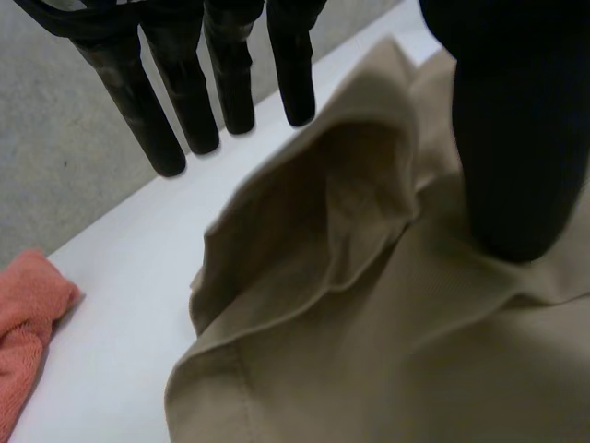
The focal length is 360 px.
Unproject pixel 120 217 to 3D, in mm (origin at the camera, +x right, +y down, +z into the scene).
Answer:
(-270, -11, 554)

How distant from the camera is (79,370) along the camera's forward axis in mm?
277

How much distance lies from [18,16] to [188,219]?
15.65 inches

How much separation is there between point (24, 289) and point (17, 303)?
0.02m

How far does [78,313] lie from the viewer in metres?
0.35

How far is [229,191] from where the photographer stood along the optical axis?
1.346ft

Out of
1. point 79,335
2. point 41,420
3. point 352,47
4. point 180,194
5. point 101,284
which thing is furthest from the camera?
point 352,47

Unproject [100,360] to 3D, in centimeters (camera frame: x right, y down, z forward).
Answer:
(-14.9, 10.4, 27.4)

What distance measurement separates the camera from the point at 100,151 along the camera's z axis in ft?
1.95

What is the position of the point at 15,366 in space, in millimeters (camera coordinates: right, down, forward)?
(-225, 114, 288)

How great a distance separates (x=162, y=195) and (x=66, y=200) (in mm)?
189

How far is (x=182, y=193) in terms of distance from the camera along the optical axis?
49.0 centimetres

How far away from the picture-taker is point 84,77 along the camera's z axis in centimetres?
55.4

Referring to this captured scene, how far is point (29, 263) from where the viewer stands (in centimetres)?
37.1

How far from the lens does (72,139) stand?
1.869 ft

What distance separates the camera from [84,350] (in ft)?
0.97

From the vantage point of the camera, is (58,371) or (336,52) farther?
(336,52)

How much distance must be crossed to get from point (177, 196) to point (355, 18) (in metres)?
0.55

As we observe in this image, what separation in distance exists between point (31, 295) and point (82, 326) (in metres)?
0.06

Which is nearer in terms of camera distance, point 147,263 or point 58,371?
point 58,371

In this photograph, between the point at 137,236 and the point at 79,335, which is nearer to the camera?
the point at 79,335

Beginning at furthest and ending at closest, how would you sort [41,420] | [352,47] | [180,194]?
[352,47] → [180,194] → [41,420]

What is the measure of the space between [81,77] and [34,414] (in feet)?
1.60
